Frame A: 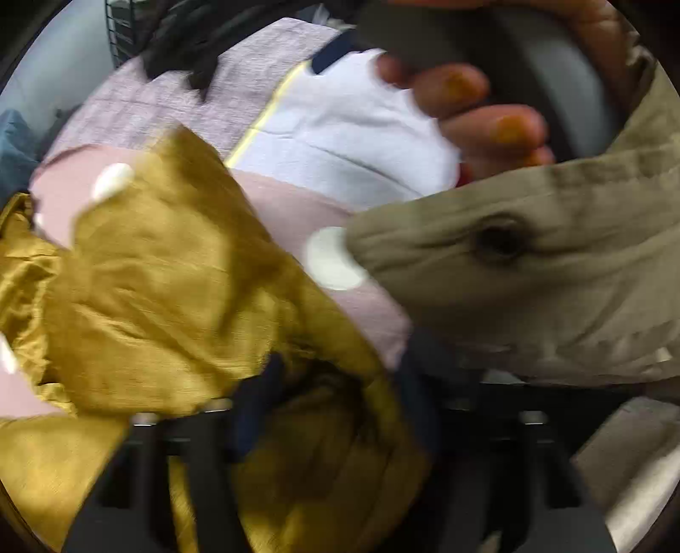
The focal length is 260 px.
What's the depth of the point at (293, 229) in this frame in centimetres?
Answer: The point at (293, 229) appears at a camera distance of 22.8 centimeters.
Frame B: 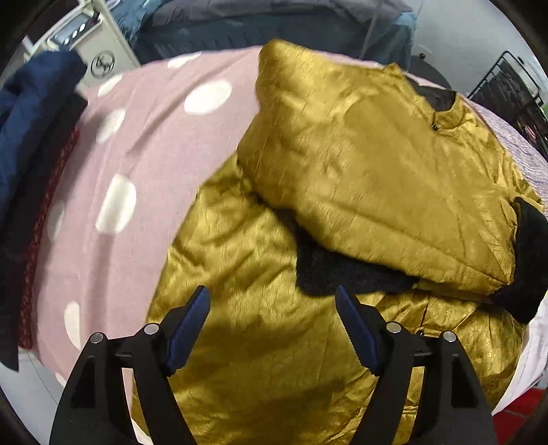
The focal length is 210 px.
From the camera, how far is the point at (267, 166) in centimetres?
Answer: From the viewpoint of this photo, the point at (267, 166) is 15.8 centimeters away.
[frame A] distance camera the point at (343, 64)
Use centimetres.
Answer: The camera sees the point at (343, 64) at a depth of 27.2 centimeters.
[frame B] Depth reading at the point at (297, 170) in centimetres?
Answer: The range from the camera to the point at (297, 170) is 14.3 centimeters.
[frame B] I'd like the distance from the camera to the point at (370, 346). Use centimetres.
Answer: The point at (370, 346) appears at a camera distance of 6.5 centimeters.
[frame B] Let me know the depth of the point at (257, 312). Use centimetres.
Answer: By my estimate, the point at (257, 312) is 16.4 centimeters from the camera.
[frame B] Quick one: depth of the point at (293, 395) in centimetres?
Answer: The camera is separated from the point at (293, 395) by 14.2 centimeters.
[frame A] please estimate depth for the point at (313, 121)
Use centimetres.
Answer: The estimated depth of the point at (313, 121) from the camera is 27.1 centimeters.
